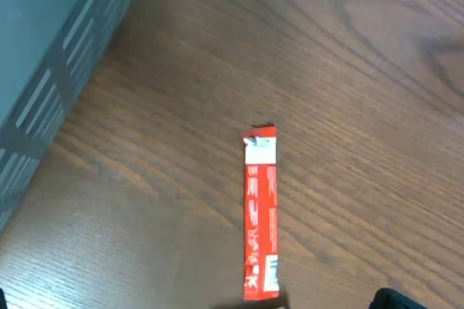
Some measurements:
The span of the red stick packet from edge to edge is three centimetres.
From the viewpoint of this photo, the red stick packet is thirty-six centimetres away.
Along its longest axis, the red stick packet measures sixteen centimetres.
